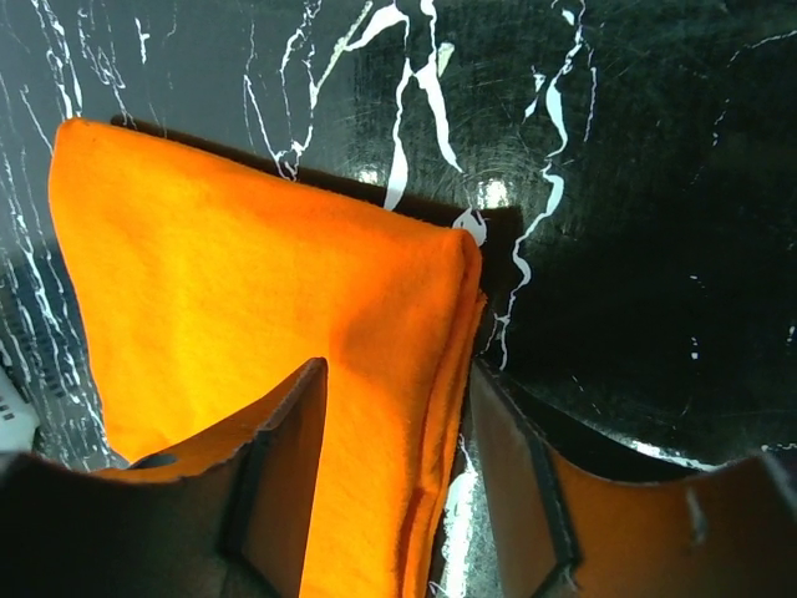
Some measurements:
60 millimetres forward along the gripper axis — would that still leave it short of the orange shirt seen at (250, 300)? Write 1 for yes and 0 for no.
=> 0
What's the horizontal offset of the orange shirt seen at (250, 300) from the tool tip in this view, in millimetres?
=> left 52
